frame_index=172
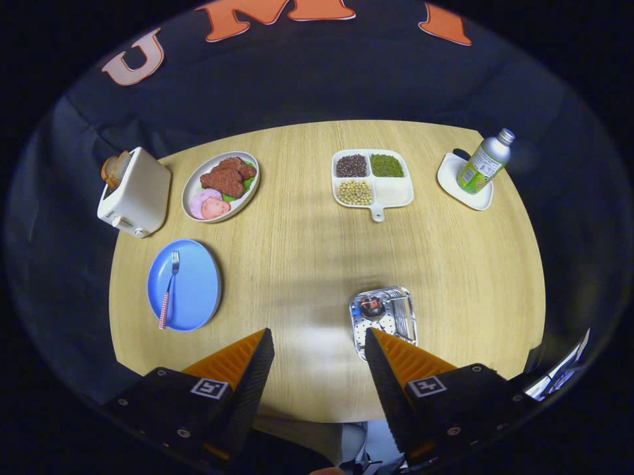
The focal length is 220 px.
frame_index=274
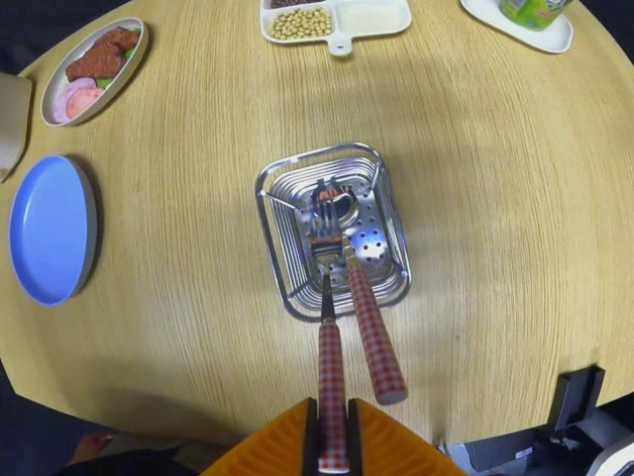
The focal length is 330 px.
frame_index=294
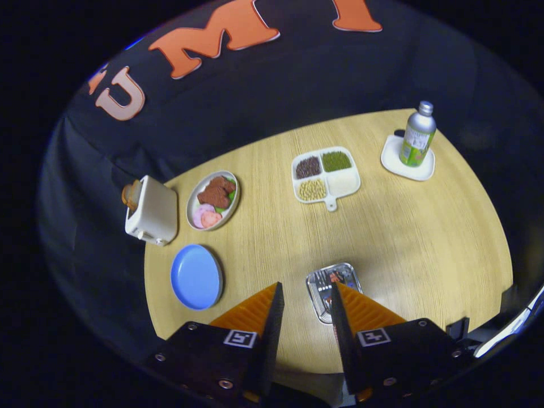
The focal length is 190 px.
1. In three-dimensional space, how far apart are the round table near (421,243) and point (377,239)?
About 94 mm apart.
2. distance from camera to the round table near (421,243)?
It's 260 mm away.
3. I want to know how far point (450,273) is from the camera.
I'd say 201 mm.
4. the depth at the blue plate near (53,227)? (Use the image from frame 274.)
340 mm from the camera.
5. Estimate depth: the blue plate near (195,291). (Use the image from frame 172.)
Approximately 370 mm.
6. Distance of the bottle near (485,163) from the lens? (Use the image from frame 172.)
That's 281 mm.
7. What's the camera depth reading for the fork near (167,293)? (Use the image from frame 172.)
It's about 356 mm away.
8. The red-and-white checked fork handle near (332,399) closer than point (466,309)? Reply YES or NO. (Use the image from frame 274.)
YES
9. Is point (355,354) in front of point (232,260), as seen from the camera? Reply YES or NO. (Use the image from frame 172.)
YES
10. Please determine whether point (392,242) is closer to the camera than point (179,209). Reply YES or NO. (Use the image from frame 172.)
YES
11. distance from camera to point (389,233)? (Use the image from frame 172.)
Roughly 364 mm from the viewpoint.
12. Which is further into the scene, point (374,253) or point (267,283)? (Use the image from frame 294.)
Probably point (267,283).
